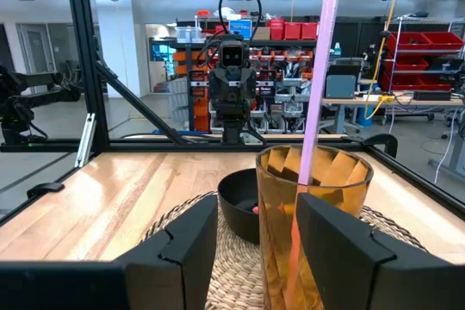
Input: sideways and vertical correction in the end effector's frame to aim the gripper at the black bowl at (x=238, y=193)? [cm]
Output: 0.4 right and 16.4 down
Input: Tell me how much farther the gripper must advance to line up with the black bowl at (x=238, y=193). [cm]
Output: 31.5
